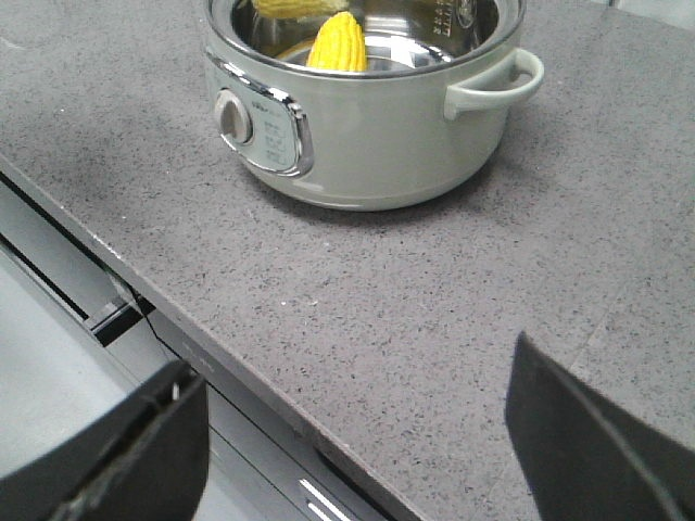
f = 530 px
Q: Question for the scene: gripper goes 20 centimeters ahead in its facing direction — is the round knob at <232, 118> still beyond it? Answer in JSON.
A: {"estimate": true}
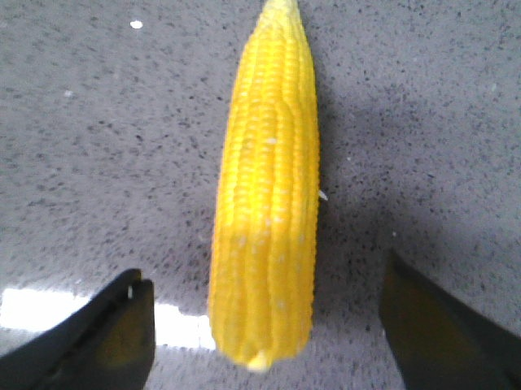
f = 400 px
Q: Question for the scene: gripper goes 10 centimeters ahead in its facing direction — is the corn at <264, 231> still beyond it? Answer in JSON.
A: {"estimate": false}
